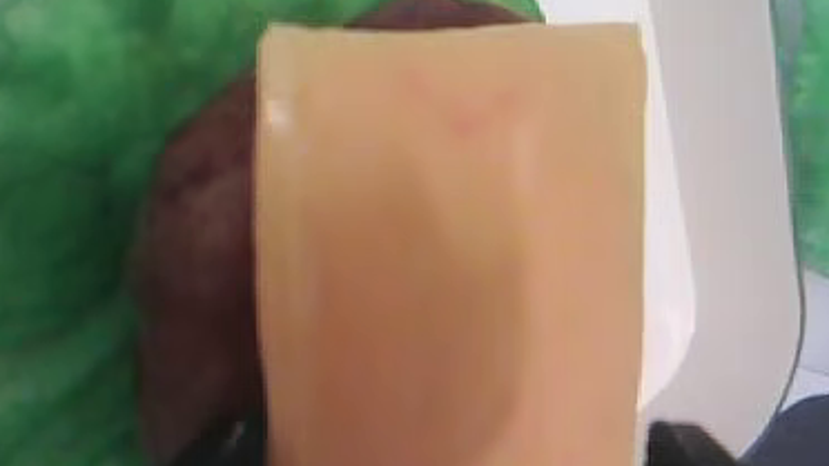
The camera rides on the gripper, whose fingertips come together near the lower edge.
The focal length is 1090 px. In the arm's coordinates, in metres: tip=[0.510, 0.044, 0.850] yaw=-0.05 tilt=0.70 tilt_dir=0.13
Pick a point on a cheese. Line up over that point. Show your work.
Cheese: pixel (451, 284)
Going straight down, the gripper lands at: (408, 433)
Gap right in the image: about 0.009 m
Gap up in the image: about 0.015 m
Image right, in the arm's axes = (cos(yaw), sin(yaw)) = (cos(-0.05), sin(-0.05)) = (0.999, -0.050)
Image up, in the arm's axes = (-sin(yaw), cos(yaw)) = (0.050, 0.999)
Move = gap right * image right + gap up * image up = 0.009 * (0.999, -0.050) + 0.015 * (0.050, 0.999) = (0.010, 0.015) m
Target = tip + move = (0.510, 0.044) + (0.010, 0.015) = (0.520, 0.059) m
Length of the move = sqrt(0.010^2 + 0.015^2) = 0.018 m
Already lined up (within 0.02 m)? 0.018 < 0.02, so yes
